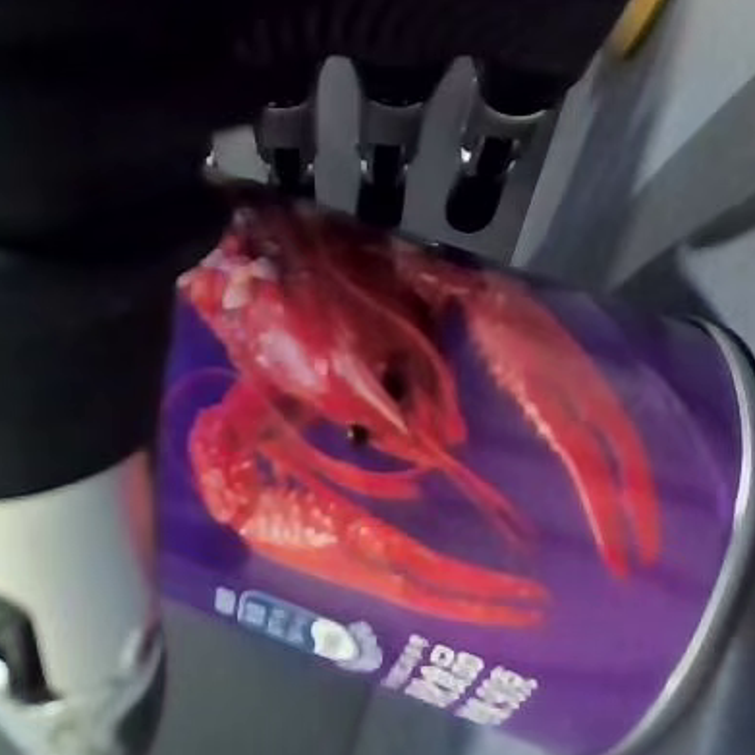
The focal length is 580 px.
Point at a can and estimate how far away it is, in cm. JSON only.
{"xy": [472, 483], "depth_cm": 8.1}
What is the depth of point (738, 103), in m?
0.116
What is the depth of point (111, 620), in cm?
6.9
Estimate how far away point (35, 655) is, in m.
0.066
